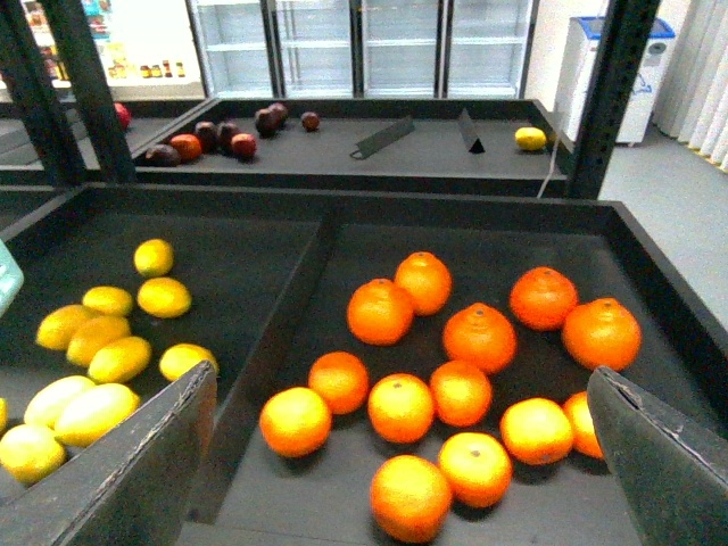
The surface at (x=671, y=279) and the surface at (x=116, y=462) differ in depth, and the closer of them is the surface at (x=116, y=462).
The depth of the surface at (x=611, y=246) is 35.1 inches.
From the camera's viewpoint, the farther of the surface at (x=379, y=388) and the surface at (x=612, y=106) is the surface at (x=612, y=106).
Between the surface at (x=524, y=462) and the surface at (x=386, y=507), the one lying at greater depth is the surface at (x=524, y=462).
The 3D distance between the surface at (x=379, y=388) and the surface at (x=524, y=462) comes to 7.1 inches.
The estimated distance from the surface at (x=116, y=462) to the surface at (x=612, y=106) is 40.7 inches.
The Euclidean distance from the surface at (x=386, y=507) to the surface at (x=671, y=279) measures 22.6 inches.
